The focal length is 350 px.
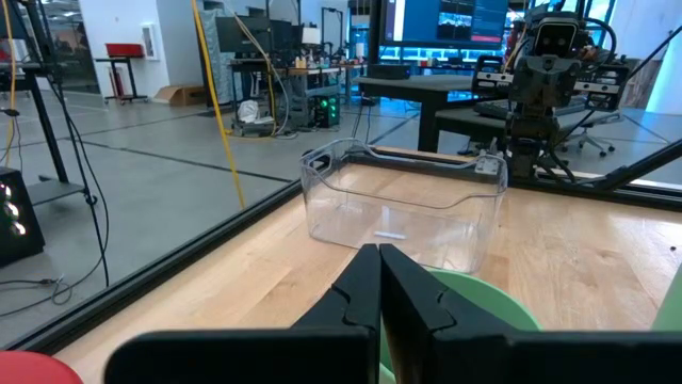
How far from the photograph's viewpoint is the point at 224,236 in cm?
46.1

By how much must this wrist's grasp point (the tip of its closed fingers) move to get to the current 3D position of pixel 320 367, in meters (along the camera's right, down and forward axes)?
(-0.013, -0.001, -0.074)

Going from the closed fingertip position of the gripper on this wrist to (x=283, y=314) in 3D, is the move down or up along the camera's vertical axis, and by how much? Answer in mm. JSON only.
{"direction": "down", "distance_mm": 98}

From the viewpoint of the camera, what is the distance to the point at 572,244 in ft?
1.542

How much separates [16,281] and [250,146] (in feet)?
8.181

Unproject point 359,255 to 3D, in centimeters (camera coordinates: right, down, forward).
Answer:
(0.4, 1.7, 9.6)

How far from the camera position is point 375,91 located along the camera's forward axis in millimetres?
1302

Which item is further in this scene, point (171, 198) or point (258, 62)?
point (258, 62)

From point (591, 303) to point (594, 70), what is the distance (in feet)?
0.950

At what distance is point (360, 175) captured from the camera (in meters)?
0.713

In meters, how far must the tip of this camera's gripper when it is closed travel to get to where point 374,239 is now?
0.329

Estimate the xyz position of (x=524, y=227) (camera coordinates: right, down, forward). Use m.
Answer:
(0.271, 0.048, 0.515)

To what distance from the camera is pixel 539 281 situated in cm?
39.5

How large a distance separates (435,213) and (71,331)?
368mm

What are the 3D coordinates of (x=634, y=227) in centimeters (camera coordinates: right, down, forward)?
(44.2, 4.9, 51.9)

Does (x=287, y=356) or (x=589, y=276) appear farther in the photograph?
(x=589, y=276)

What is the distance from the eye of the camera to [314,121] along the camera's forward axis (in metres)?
4.797

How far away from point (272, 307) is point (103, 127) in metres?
5.436

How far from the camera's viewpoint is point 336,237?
45.7cm

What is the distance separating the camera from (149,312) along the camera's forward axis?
1.105 ft

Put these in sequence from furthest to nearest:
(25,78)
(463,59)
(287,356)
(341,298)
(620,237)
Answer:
1. (25,78)
2. (463,59)
3. (620,237)
4. (341,298)
5. (287,356)

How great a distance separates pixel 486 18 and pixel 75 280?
7.334ft

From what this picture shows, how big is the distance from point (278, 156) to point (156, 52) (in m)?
3.437

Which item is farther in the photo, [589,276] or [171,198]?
[171,198]

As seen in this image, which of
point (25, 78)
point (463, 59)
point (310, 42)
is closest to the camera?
point (463, 59)

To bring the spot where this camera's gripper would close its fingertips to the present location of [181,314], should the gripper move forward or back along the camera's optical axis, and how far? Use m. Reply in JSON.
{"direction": "forward", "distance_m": 0.225}

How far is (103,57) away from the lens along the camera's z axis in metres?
5.408
